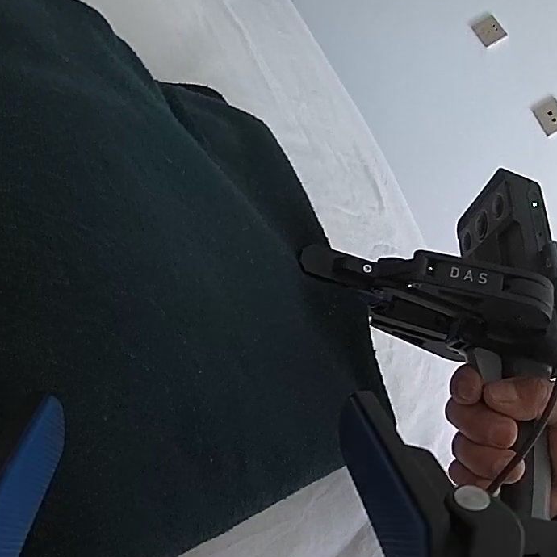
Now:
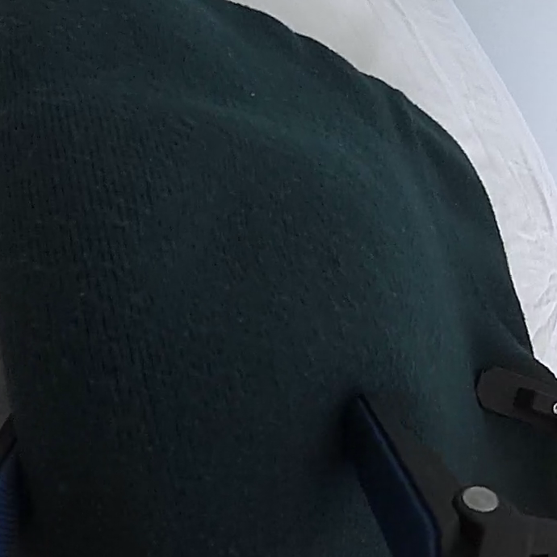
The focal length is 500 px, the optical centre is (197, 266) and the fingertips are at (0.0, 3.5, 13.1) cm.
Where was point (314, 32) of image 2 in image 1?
[135, 43]
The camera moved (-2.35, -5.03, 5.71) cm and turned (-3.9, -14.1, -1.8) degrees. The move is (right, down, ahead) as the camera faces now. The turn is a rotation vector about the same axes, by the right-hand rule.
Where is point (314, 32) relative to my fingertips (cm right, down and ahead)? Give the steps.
Same point in image 1: (135, 43)
Lens distortion: too large to triangulate
Depth ≈ 30.0 cm
Right of the camera ≈ 7.8 cm
Down from the camera ≈ -15.5 cm
Offset = (right, down, depth) - fingertips = (7.8, -15.5, 30.0) - (0.0, 3.5, 13.1) = (7.8, -19.0, 16.9) cm
Would closing now pinch that exact spot? no
